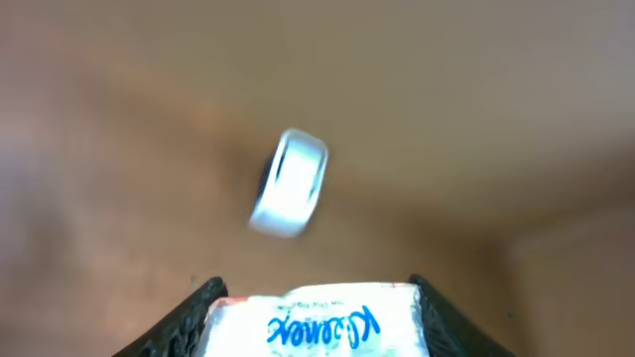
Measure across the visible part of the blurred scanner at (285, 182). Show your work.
Actual size: about 9.9 cm
Edge pixels: (264, 175), (319, 194)
Size in the image = sqrt((319 - 264)^2 + (194 - 175)^2) = 58 px
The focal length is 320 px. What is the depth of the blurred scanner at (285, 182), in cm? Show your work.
Depth = focal length * actual size / size in the image = 320 * 9.9 / 58 = 54.6 cm
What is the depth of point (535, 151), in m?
0.631
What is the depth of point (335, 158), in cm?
68.2
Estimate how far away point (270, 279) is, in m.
0.506
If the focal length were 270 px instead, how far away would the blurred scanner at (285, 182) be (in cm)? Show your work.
Depth = focal length * actual size / size in the image = 270 * 9.9 / 58 = 46.1 cm
